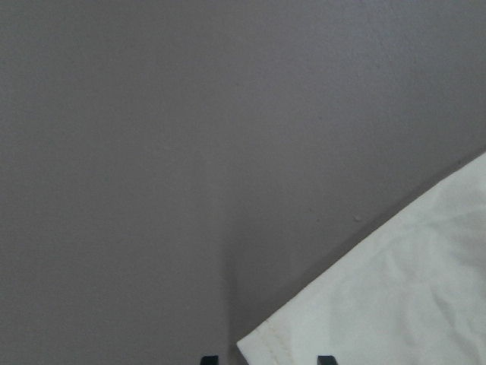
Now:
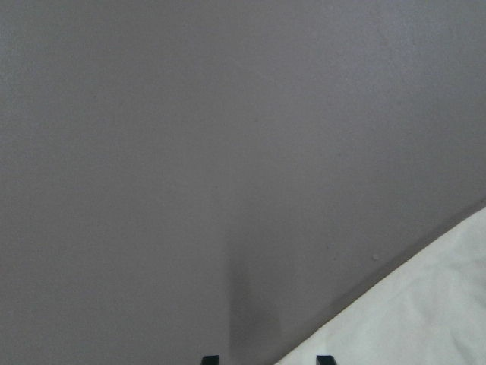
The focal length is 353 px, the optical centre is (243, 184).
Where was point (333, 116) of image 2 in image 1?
[314, 80]
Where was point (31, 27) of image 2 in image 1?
out of view
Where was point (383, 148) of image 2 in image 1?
[363, 111]
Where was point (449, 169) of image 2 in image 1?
[428, 131]
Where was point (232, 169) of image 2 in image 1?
[214, 133]
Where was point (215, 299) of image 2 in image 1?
[200, 263]
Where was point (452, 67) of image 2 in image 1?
[430, 31]
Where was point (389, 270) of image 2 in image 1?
[371, 230]
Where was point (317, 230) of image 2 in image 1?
[300, 193]
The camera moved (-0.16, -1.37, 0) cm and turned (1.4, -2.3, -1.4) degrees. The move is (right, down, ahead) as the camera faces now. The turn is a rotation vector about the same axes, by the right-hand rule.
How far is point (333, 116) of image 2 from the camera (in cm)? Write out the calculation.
Same point in image 1: (314, 80)
Lens distortion: small
Without the rotation = (314, 80) rotated by (-1.4, 2.3, 1.4) degrees = (331, 90)
Shift in y = 90 − 116 = -26 px
Pixels from centre = 90 − 184 = -94 px
Depth = (focal length × move down − pixels from centre × move ahead) ÷ shift = (353 × (-1.37) − (-94) × 0) ÷ (-26) = (-483.61 − 0) ÷ (-26) = -483.61 ÷ (-26) = 18.6 cm
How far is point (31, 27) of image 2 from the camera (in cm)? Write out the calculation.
Same point in image 1: out of view, so can't triangulate
Depth by eye ≈ 18.2 cm
